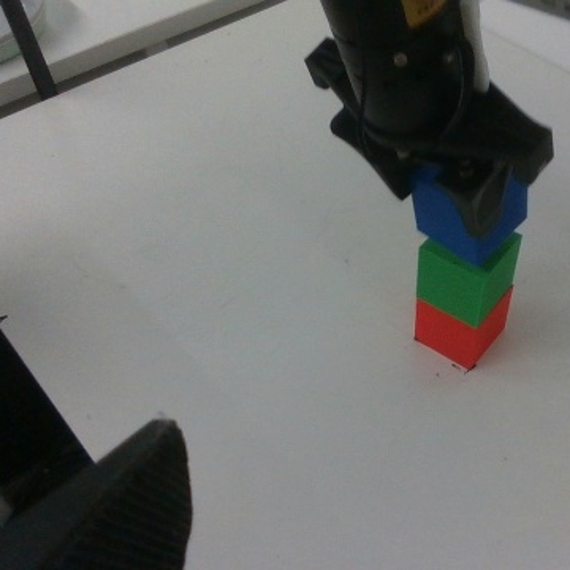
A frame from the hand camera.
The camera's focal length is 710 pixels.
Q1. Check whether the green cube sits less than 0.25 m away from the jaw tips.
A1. no

